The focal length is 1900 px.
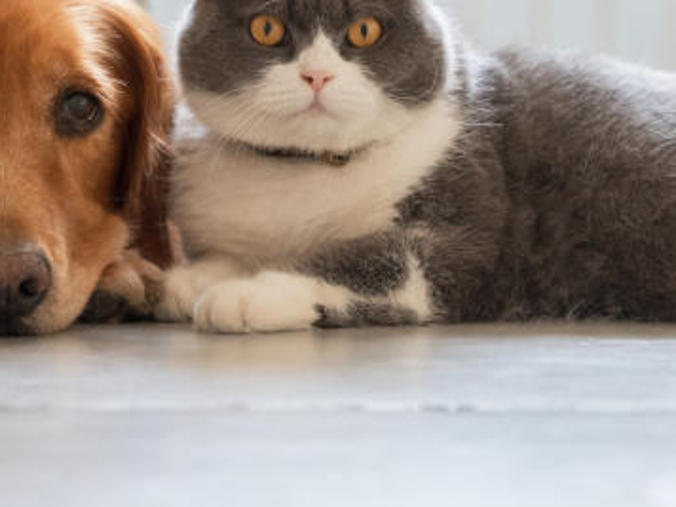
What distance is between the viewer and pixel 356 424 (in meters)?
1.53

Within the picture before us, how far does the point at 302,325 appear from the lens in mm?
2051

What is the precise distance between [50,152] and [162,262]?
0.90 feet

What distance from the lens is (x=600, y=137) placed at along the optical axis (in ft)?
7.31

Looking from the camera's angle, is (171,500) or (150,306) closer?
(171,500)

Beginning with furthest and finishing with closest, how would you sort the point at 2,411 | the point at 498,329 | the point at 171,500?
the point at 498,329
the point at 2,411
the point at 171,500

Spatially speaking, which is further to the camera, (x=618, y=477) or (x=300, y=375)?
(x=300, y=375)

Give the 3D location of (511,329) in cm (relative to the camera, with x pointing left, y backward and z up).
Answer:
(-19, -211, -8)

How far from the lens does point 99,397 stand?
5.35ft

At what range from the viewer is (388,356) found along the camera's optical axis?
1868mm

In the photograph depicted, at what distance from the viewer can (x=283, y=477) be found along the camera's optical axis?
1.36 m

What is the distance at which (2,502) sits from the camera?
50.1 inches

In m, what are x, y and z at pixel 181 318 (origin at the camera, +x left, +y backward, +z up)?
(0.18, -2.17, -0.07)

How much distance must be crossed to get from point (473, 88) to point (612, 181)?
0.70 feet

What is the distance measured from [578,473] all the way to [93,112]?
97cm

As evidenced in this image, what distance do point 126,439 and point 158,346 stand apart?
18.8 inches

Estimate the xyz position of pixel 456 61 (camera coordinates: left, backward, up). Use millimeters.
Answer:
(-143, -2291, 231)

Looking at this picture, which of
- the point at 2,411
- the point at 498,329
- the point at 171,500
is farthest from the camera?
the point at 498,329

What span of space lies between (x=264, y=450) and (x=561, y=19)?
99.4 inches

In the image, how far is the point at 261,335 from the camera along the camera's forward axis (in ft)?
6.58

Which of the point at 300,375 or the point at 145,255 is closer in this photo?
the point at 300,375

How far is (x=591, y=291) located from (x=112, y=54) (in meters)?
0.63

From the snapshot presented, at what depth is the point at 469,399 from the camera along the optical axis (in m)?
1.64
